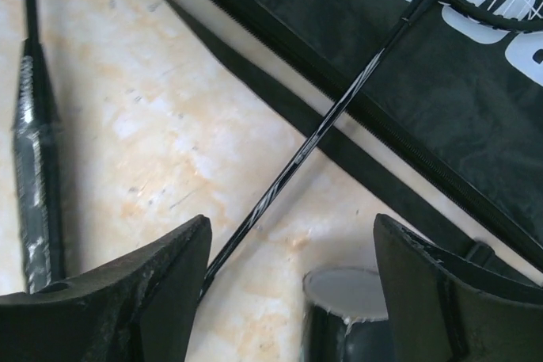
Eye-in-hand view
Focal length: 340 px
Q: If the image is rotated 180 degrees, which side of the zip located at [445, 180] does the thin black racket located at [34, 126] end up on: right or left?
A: Right
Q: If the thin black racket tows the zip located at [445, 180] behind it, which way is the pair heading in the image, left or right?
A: Left
